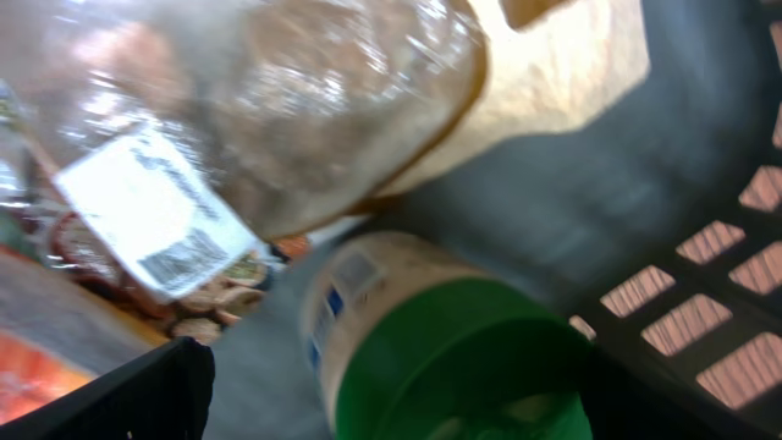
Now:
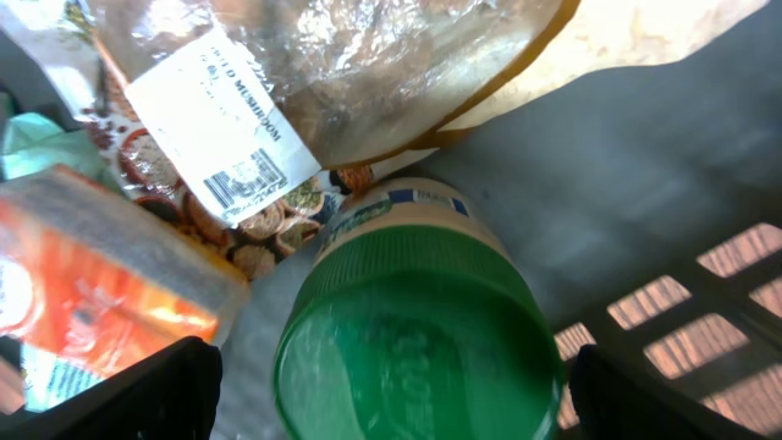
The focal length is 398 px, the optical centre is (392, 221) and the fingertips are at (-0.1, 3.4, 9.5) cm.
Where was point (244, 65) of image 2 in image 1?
[176, 155]
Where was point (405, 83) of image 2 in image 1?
[336, 160]
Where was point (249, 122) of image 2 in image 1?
[184, 206]
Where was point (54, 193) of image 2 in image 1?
out of view
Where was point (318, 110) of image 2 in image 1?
[253, 190]
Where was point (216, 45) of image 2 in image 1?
[147, 139]
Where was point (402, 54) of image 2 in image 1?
[331, 136]
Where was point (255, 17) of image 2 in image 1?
[186, 112]
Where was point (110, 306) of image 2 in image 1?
[20, 390]
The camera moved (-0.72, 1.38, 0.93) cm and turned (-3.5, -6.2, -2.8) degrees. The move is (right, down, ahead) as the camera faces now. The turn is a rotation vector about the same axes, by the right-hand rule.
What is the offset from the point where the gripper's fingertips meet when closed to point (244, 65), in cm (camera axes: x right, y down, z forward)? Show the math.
Same point in image 1: (176, 155)
Lens distortion: small
With the camera's turn undone = (176, 155) rotated by (3.5, 6.2, 2.8) degrees = (230, 125)
Parallax in y = 125 - 65 = 60 px
Pixels from centre = 125 - 221 = -96 px
Depth = (focal length * move down - pixels from centre * move ahead) / parallax = (398 * 1.38 - (-96) * 0.93) / 60 = (549.24 - (-89.28)) / 60 = 638.52 / 60 = 10.6 cm
Right of the camera = (x - centre x) * depth / focal length = (244 - 392) * 10.6 / 398 = -3.9 cm
Down from the camera = (y - centre y) * depth / focal length = (65 - 221) * 10.6 / 398 = -4.2 cm
From the fingertips = (right, down, depth) - fingertips = (-3.9, -4.2, 10.6) - (-0.1, 3.4, 9.5) = (-3.8, -7.6, 1.1) cm
Between the fingers? no
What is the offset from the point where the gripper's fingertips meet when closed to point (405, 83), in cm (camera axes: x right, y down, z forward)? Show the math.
Same point in image 1: (336, 160)
Lens distortion: small
With the camera's turn undone = (336, 160) rotated by (3.5, 6.2, 2.8) degrees = (383, 134)
Parallax in y = 134 - 83 = 51 px
Pixels from centre = 134 - 221 = -87 px
Depth = (focal length * move down - pixels from centre * move ahead) / parallax = (398 * 1.38 - (-87) * 0.93) / 51 = (549.24 - (-80.91)) / 51 = 630.15 / 51 = 12.4 cm
Right of the camera = (x - centre x) * depth / focal length = (405 - 392) * 12.4 / 398 = 0.4 cm
Down from the camera = (y - centre y) * depth / focal length = (83 - 221) * 12.4 / 398 = -4.3 cm
From the fingertips = (right, down, depth) - fingertips = (0.4, -4.3, 12.4) - (-0.1, 3.4, 9.5) = (0.5, -7.7, 2.9) cm
Between the fingers? no
